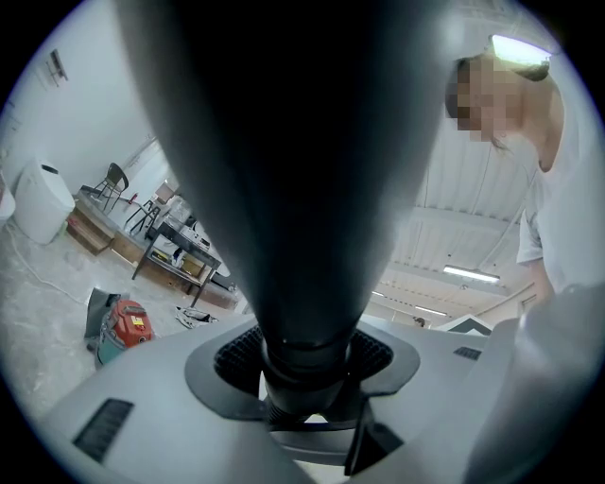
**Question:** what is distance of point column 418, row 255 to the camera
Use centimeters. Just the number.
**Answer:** 265.5

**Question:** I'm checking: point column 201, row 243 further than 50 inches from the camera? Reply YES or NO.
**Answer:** YES

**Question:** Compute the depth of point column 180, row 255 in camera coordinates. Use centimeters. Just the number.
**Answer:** 183.6

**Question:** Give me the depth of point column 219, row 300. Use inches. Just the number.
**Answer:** 101.5

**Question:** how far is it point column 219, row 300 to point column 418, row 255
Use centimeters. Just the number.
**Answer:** 433.8

